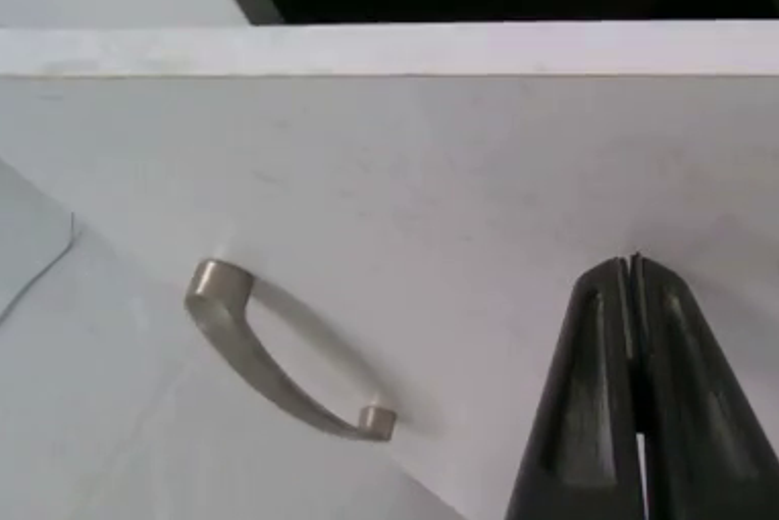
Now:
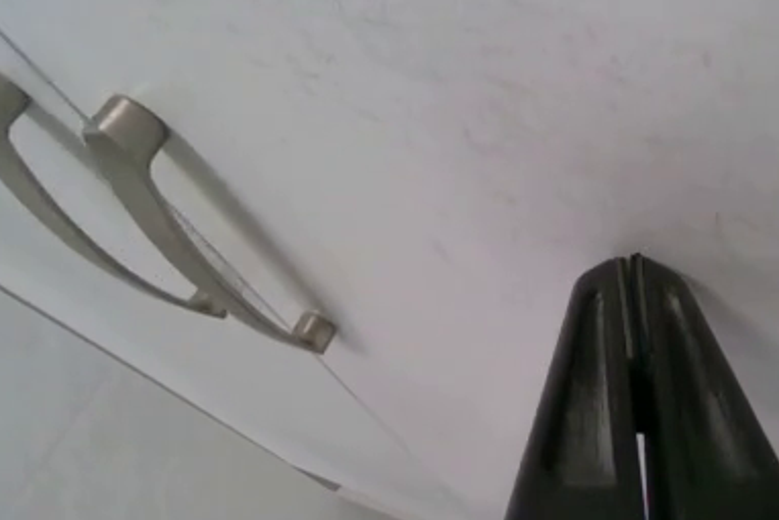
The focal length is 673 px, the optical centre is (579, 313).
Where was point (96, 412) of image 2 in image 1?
[181, 392]
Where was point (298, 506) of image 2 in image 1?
[365, 483]
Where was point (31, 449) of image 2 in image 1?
[124, 424]
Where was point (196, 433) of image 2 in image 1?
[271, 412]
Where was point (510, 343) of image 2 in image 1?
hidden
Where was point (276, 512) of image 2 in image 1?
[344, 488]
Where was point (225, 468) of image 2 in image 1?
[297, 445]
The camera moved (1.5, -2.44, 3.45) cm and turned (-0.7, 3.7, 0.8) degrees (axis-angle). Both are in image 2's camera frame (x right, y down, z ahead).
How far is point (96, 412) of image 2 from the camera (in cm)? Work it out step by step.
Same point in image 1: (181, 392)
Lens distortion: small
Without the rotation = (181, 392) rotated by (0.7, -3.7, -0.8) degrees = (122, 393)
Disparity in x = 122 − 96 = 26 px
Pixels from centre = 122 − 579 = -457 px
Depth = (focal length × move right − pixels from centre × move ahead) ÷ disparity = (673 × 1.5 − (-457) × 3.45) ÷ 26 = (1009.5 − (-1576.65)) ÷ 26 = 2586.15 ÷ 26 = 99.5 cm
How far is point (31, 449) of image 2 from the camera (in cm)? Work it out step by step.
Same point in image 1: (124, 424)
Lens distortion: small
Without the rotation = (124, 424) rotated by (0.7, -3.7, -0.8) degrees = (60, 428)
Disparity in x = 60 − 31 = 29 px
Pixels from centre = 60 − 579 = -519 px
Depth = (focal length × move right − pixels from centre × move ahead) ÷ disparity = (673 × 1.5 − (-519) × 3.45) ÷ 29 = (1009.5 − (-1790.55)) ÷ 29 = 2800.05 ÷ 29 = 96.6 cm
